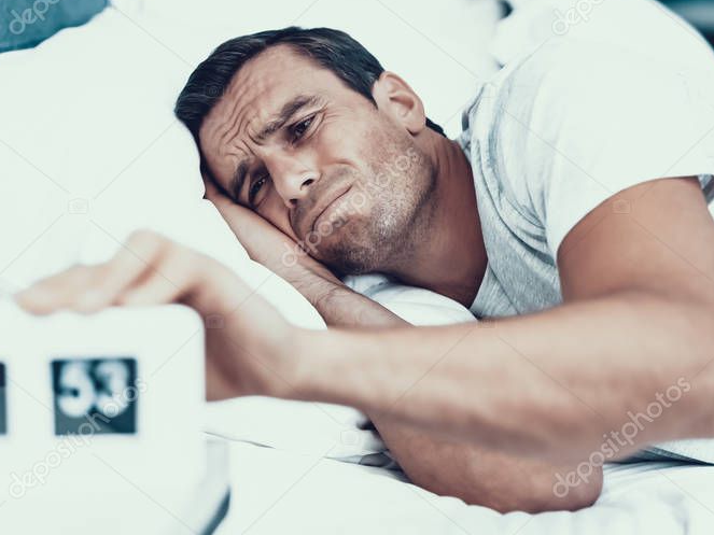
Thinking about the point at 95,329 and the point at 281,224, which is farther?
the point at 281,224

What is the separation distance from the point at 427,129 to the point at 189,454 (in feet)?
2.67

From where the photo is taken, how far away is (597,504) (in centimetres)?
89

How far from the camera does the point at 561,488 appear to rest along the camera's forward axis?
888 mm

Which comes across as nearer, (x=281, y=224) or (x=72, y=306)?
(x=72, y=306)

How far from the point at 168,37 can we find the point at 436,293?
1.63 feet

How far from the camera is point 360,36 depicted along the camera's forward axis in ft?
5.03

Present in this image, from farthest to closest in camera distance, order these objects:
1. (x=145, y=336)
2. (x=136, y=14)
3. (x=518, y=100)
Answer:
(x=136, y=14), (x=518, y=100), (x=145, y=336)

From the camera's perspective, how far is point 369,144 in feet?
3.90

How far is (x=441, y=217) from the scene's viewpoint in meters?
1.22

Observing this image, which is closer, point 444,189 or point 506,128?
point 506,128

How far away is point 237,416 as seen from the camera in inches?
36.2

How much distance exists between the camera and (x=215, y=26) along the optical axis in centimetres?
147

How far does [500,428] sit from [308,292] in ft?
1.75

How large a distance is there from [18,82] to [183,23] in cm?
44

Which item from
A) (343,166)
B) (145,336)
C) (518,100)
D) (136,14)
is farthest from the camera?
(136,14)

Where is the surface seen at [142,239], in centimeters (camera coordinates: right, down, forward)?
(-12, -2, 55)

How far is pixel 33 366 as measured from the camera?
52cm

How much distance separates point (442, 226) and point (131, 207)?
0.43 m

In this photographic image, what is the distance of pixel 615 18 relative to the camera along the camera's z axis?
5.80 feet

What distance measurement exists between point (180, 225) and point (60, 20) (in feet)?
1.82

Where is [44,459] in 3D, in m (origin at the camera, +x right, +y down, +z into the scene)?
(-0.18, 0.11, 0.55)

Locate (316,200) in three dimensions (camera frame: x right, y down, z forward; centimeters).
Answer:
(-5, -8, 112)
